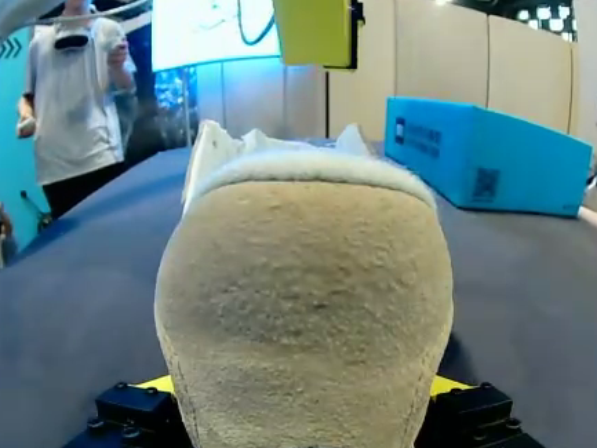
Seen from the camera, the point at (389, 353) lies at a depth of 5.1 centimeters.
The distance separating the point at (232, 110) and the point at (178, 106) is roughly 41.4 centimeters.
The point at (109, 275) appears at a camera distance of 22.8 centimeters.
The point at (421, 378) has a depth from the camera of 5.3 centimeters.
Depth-wise, of the point at (350, 316) and the point at (232, 110), the nearer is the point at (350, 316).
The z-distance from the camera to the point at (178, 106) is 191.6 centimeters.
